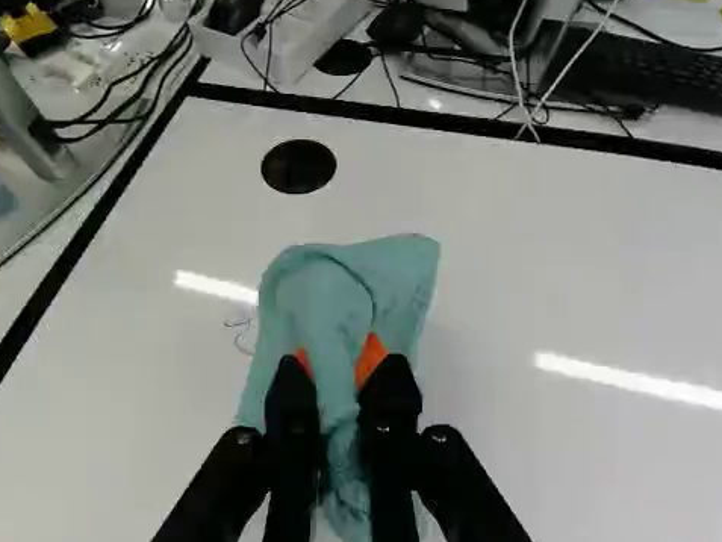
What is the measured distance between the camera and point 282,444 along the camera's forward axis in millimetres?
117

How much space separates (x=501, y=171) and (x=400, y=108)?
0.155 meters

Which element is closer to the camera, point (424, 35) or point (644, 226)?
point (644, 226)

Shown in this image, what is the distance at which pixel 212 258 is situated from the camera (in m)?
0.363

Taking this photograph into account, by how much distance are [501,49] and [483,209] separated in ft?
0.907

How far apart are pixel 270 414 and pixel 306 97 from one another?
46.1 centimetres

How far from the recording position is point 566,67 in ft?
1.458

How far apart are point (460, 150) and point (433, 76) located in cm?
12.7

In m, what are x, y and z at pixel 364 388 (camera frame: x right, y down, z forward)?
(0.001, 0.045, 0.136)

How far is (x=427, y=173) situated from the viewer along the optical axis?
0.430 meters

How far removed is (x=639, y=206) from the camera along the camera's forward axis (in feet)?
1.360

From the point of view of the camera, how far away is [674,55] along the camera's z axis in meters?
0.510

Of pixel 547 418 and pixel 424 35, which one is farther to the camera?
pixel 424 35

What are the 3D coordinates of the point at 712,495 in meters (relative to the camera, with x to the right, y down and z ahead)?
(0.265, 0.170, 0.272)

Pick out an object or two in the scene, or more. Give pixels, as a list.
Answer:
- green towel (353, 288)

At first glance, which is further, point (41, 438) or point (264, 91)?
point (264, 91)

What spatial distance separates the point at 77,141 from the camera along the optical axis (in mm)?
477

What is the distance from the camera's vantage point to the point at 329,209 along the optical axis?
1.307 ft
